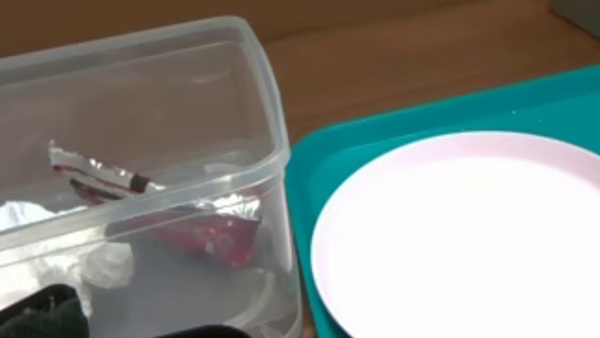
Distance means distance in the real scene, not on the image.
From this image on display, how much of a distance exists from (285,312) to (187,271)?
5.6 cm

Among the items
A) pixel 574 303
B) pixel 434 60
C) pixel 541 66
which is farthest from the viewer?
pixel 434 60

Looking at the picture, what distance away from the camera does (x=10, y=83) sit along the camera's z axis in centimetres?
38.5

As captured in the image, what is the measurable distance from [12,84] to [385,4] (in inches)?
14.33

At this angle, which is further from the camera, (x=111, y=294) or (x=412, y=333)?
(x=412, y=333)

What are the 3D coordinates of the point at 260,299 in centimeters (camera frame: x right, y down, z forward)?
(-1.7, 6.0, 29.2)

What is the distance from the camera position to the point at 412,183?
371mm

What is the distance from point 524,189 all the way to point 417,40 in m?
0.251

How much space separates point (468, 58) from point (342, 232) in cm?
25.5

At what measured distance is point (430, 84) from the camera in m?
0.493

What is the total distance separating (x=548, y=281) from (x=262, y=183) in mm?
157

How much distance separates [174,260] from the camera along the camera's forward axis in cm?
26.4

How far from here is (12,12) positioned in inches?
22.33

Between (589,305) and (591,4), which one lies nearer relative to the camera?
(589,305)

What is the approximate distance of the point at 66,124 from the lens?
1.332 ft

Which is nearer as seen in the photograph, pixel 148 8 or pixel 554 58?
pixel 554 58

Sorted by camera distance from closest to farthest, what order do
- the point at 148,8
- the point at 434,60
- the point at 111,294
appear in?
the point at 111,294, the point at 434,60, the point at 148,8

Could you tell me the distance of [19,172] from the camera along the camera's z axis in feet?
1.376

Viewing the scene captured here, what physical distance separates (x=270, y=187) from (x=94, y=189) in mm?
148

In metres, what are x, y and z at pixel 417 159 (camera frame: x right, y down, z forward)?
(0.075, -0.006, 0.379)

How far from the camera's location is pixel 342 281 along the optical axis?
0.317 m

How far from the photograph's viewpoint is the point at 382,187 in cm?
36.7

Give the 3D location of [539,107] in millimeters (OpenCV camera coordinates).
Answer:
(178, -45, 431)
